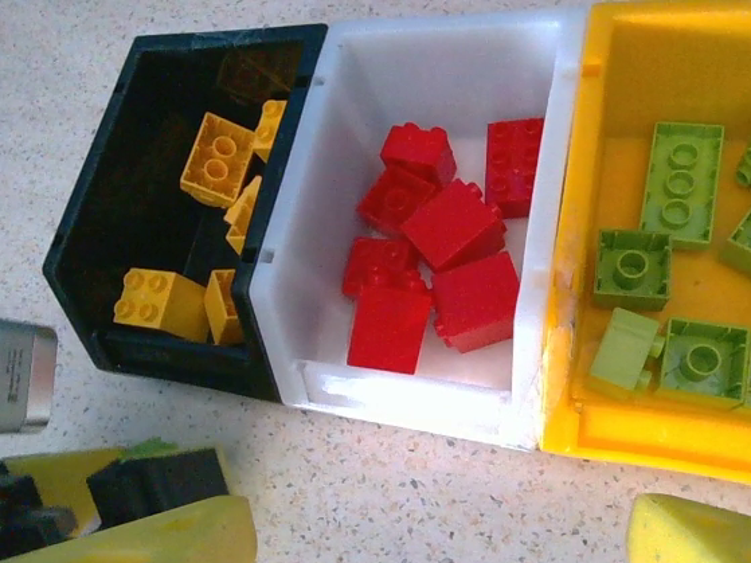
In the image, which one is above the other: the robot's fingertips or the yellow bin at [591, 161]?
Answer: The yellow bin at [591, 161] appears above the robot's fingertips in the image.
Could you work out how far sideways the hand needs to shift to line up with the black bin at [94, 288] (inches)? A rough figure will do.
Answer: Looks like 7 inches to the left.
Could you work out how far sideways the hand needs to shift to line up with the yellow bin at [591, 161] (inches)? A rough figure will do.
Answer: Looks like 2 inches to the right.
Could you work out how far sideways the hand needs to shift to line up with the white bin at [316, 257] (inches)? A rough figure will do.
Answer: Looks like 2 inches to the left.
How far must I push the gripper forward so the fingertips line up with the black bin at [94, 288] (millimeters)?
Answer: 186 millimeters.
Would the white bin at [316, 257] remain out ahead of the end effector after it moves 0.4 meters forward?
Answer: no
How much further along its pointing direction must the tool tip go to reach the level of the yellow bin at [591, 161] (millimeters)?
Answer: About 134 millimeters, forward only.
